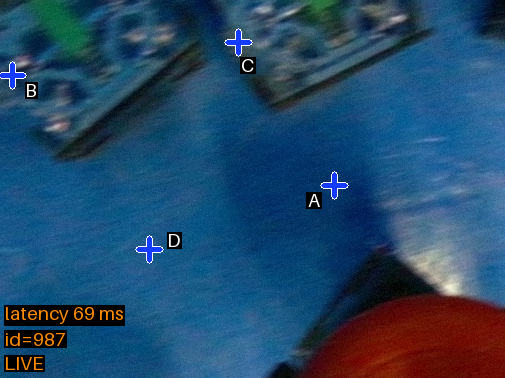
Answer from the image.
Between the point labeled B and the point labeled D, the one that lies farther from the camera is the point labeled D.
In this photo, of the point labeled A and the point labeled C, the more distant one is the point labeled A.
